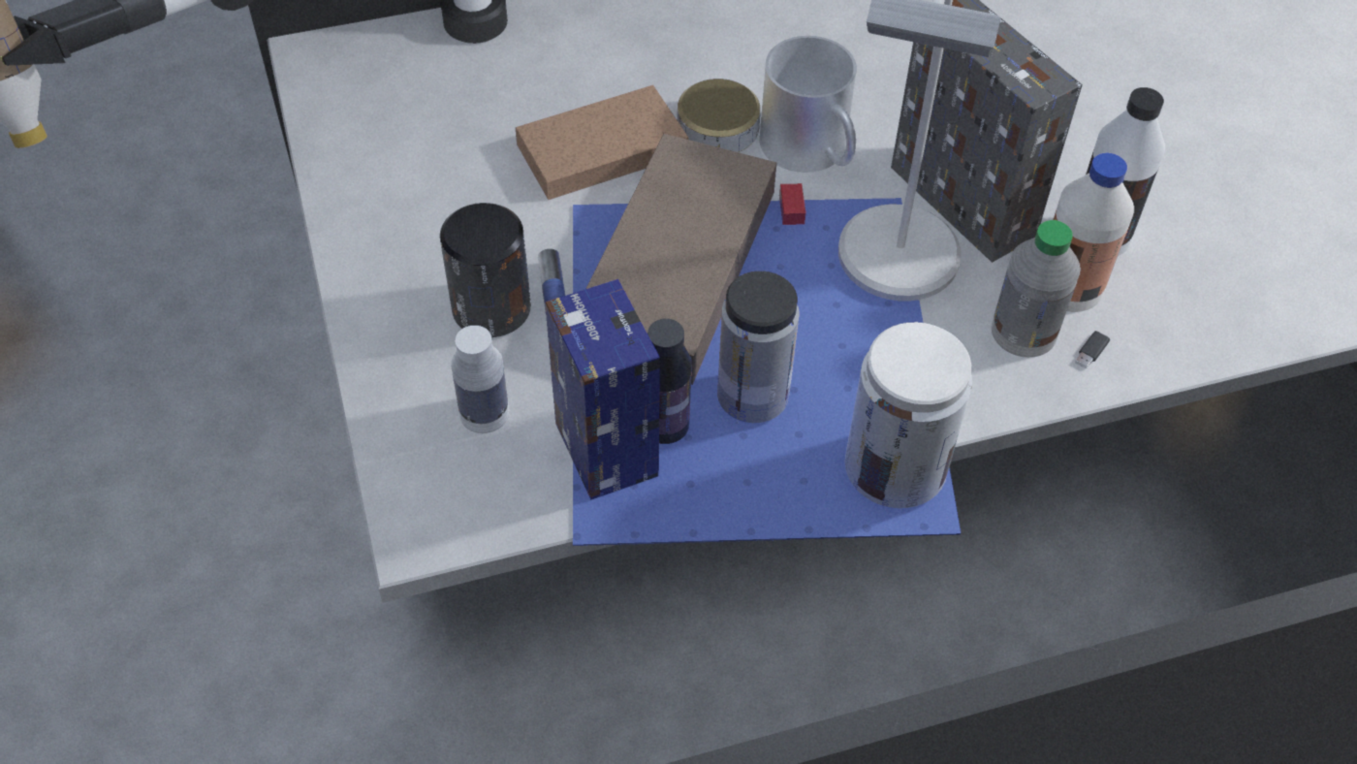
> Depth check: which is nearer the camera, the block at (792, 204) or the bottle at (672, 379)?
The bottle
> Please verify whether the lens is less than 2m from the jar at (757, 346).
Yes
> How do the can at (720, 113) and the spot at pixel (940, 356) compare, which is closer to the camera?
The spot at pixel (940, 356)
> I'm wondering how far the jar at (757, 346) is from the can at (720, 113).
Around 0.37m
